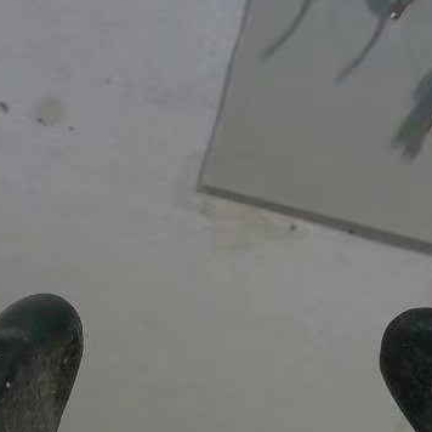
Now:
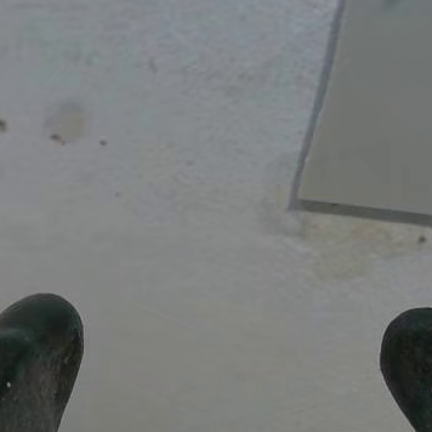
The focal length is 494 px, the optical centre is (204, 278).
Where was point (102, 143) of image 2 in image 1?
[71, 129]
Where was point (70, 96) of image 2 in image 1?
[53, 94]
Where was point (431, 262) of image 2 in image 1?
[300, 246]
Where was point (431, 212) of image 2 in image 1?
[297, 207]
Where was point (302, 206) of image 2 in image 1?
[206, 191]
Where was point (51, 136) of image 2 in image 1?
[37, 119]
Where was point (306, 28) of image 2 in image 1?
[210, 68]
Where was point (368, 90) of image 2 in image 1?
[250, 113]
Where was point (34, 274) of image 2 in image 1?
[12, 218]
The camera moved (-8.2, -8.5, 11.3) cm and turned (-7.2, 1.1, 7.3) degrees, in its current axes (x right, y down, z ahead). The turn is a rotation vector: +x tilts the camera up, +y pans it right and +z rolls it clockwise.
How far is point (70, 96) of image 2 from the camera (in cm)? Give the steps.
In image 1: (53, 94)
Lens distortion: small
Corrected for the turn = (53, 94) rotated by (7.2, -1.1, -7.3) degrees = (6, 41)
Disparity in x = 6 - 70 = -64 px
Pixels from centre = 6 - 204 = -198 px
Depth = (focal length · move right - pixels from centre · move ahead) / disparity = (494 · (-8.2) - (-198) · 11.3) / (-64) = (-4050.8 - (-2237.4)) / (-64) = -1813.4 / (-64) = 28.3 cm
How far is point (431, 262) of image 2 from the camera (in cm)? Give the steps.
In image 1: (300, 246)
Lens distortion: small
Corrected for the turn = (300, 246) rotated by (7.2, -1.1, -7.3) degrees = (283, 172)
Disparity in x = 283 - 431 = -148 px
Pixels from centre = 283 - 204 = 79 px
Depth = (focal length · move right - pixels from centre · move ahead) / disparity = (494 · (-8.2) - 79 · 11.3) / (-148) = (-4050.8 - 892.7) / (-148) = -4943.5 / (-148) = 33.4 cm
